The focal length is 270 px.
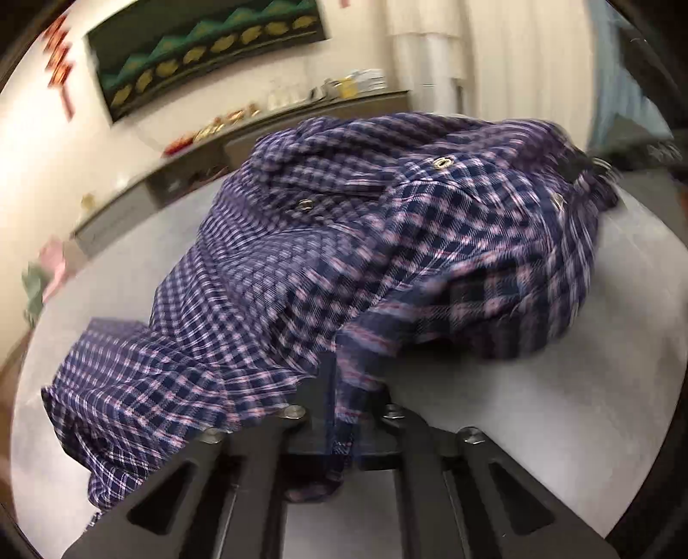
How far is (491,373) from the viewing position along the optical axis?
0.133 meters

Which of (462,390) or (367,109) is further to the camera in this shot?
(367,109)

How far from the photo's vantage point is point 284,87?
1212 mm

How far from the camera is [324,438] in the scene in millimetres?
71

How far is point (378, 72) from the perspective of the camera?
131.5cm

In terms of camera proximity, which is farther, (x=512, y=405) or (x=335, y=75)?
(x=335, y=75)

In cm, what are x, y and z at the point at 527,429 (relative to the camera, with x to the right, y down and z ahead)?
(10.2, 7.5, 10.5)

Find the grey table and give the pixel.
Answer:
(580,366)

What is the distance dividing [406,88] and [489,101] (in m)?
0.562

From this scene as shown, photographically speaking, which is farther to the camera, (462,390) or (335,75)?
(335,75)

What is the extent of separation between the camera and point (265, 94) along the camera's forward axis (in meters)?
1.263

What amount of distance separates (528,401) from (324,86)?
5.806 ft

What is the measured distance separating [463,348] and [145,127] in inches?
72.50

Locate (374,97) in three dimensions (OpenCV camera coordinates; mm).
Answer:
(202, -1162, 1264)

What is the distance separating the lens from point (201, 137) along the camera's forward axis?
1144 millimetres

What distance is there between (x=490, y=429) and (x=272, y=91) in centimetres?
172.9

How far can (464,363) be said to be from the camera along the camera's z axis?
0.141m

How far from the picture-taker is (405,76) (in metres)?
1.267
